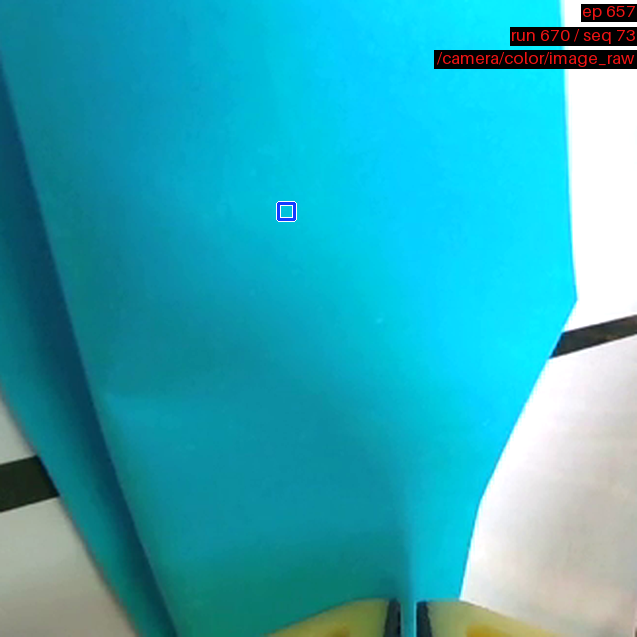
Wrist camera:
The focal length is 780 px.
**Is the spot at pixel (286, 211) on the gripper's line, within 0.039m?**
No.

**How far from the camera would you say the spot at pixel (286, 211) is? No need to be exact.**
About 0.08m from the camera.

